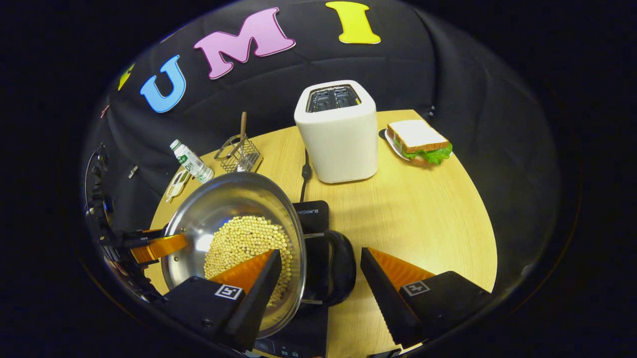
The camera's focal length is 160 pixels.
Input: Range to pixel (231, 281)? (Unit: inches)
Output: 3.0
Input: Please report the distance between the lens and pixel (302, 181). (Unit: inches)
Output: 14.1
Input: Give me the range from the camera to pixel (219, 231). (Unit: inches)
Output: 9.8
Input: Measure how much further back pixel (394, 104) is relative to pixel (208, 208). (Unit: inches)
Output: 14.9
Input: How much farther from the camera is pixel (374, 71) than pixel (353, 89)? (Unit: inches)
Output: 8.5
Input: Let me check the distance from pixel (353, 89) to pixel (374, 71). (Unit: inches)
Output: 15.8
